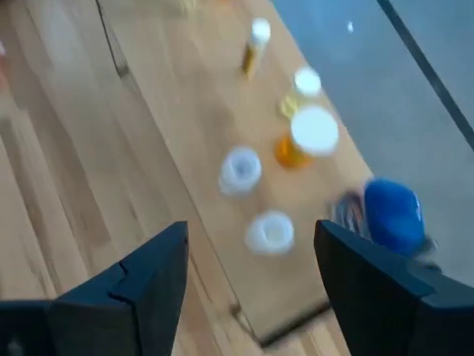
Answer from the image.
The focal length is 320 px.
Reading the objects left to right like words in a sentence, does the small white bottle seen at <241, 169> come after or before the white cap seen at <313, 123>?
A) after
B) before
B
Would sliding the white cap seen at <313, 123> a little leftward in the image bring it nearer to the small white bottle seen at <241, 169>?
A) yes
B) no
A
